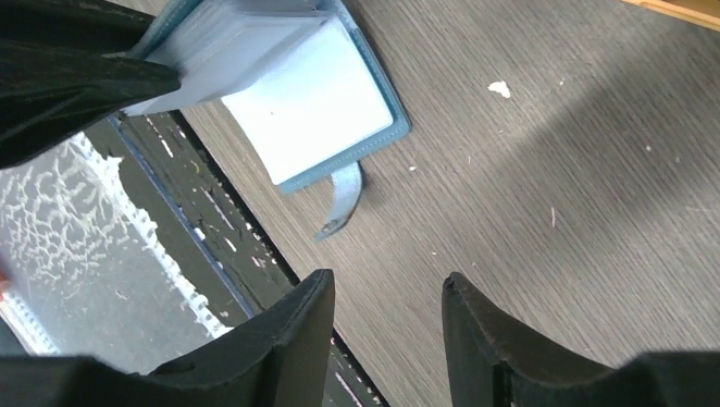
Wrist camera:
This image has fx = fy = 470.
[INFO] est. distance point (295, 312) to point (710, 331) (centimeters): 19.1
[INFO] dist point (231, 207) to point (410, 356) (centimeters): 16.5
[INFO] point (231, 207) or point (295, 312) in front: point (295, 312)
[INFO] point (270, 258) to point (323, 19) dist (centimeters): 17.8
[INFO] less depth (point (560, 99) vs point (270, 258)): point (560, 99)
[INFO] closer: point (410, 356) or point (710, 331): point (710, 331)
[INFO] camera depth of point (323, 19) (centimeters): 22.4
